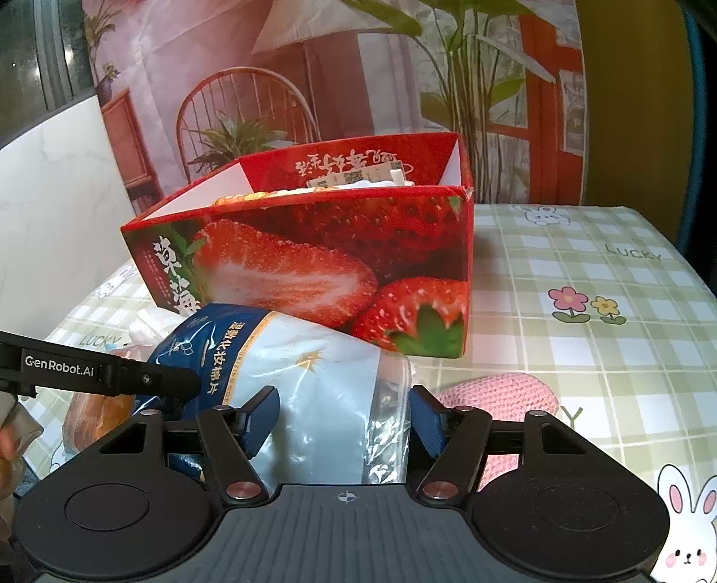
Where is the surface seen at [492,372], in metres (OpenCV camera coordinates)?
(0.110, 0.043, 0.226)

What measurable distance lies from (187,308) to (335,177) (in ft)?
0.81

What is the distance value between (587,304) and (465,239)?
0.18m

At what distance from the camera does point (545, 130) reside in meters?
0.43

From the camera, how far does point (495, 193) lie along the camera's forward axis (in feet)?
1.76

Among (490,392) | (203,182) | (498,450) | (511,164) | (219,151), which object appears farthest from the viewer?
(219,151)

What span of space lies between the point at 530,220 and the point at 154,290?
48.5 centimetres

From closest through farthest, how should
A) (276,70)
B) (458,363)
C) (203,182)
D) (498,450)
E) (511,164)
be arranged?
1. (498,450)
2. (458,363)
3. (203,182)
4. (511,164)
5. (276,70)

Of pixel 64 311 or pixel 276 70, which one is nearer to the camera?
pixel 276 70

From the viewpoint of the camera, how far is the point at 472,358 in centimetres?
24.0

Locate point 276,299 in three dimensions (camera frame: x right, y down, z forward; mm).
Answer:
(-52, -11, 258)

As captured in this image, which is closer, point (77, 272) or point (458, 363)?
point (458, 363)

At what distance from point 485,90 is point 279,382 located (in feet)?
1.83

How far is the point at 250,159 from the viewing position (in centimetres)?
42.6

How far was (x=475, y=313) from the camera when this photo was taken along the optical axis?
279 millimetres

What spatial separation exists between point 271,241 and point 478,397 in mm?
170

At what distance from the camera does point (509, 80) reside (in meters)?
0.40

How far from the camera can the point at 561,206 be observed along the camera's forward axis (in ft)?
1.45

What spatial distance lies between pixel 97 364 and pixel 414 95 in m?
0.60

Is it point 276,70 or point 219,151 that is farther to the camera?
point 219,151

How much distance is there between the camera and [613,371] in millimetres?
190

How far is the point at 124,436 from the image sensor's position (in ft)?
0.23

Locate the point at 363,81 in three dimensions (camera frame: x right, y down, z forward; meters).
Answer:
(0.038, -0.421, 0.502)
